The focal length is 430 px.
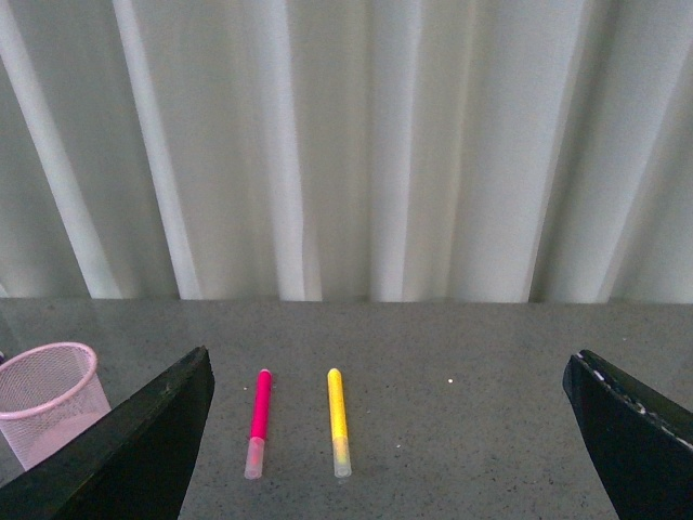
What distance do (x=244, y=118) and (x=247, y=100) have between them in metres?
0.025

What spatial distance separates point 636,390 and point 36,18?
0.612m

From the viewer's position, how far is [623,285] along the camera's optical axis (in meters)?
0.667

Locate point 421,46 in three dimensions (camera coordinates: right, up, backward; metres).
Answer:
(0.082, 0.239, -0.467)

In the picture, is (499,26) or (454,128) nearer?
(499,26)

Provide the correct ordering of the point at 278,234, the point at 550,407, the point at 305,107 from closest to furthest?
the point at 550,407 < the point at 305,107 < the point at 278,234

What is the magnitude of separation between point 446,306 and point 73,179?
0.528 m

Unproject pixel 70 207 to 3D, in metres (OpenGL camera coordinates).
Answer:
(-0.364, 0.076, -0.564)

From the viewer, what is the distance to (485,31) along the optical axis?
0.497 metres

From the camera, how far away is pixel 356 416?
45.1cm

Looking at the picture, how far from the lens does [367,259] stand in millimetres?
663

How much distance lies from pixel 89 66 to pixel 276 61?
0.770ft

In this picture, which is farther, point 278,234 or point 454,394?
point 278,234

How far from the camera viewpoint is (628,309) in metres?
0.618

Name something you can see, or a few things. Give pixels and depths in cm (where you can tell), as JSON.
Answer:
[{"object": "pink pen", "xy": [259, 421], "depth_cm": 43.3}, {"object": "cup", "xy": [49, 400]}]

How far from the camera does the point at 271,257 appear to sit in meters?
0.665

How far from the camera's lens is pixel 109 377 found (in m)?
0.511

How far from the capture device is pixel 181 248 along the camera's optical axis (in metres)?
0.608
